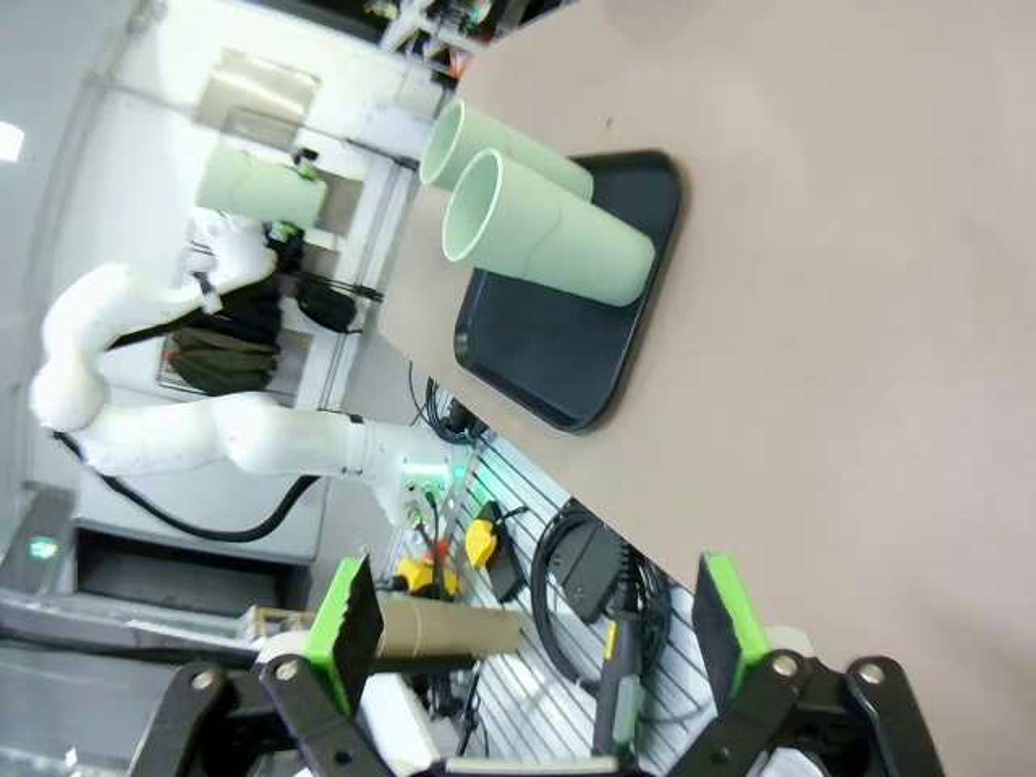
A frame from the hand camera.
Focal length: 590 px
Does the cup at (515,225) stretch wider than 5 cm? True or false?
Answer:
True.
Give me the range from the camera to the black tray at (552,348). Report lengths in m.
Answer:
About 0.574 m.
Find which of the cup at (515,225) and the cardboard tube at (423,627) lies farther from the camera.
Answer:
The cardboard tube.
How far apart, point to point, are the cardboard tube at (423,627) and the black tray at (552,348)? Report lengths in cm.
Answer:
About 38.3 cm.
